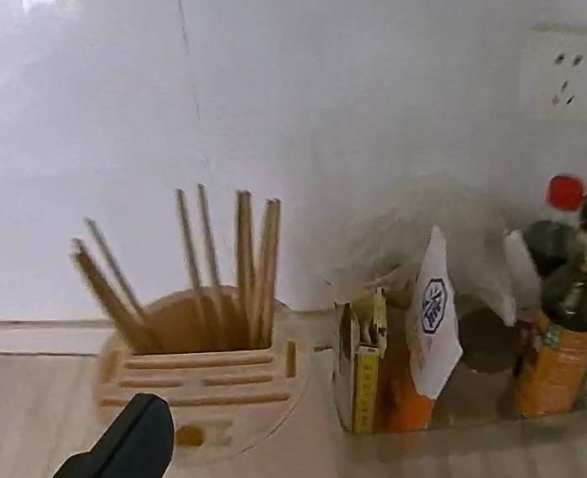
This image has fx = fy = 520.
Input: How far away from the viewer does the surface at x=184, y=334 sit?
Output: 354 mm
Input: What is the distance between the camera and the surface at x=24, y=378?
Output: 568 mm
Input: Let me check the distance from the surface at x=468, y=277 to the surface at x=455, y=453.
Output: 165 mm
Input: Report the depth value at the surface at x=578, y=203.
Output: 370 mm
